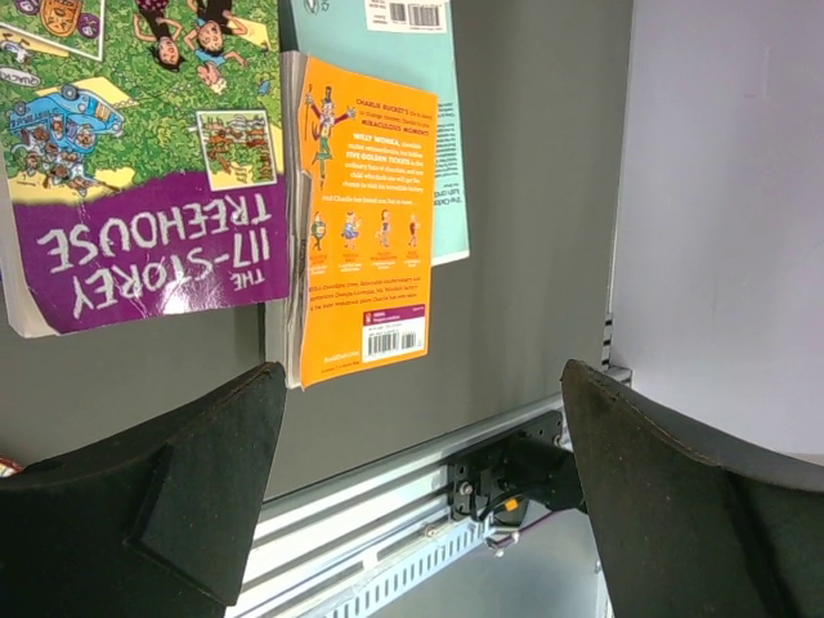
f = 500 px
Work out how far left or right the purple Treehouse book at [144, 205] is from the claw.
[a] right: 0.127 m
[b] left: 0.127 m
[b] left: 0.127 m

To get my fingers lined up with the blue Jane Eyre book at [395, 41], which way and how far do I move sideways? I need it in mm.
Left: 20 mm

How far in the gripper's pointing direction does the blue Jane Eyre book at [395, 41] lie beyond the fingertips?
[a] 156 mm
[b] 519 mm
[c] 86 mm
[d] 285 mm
[d] 285 mm

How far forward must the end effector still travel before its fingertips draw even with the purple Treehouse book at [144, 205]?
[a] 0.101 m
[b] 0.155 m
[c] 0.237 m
[a] 0.101 m

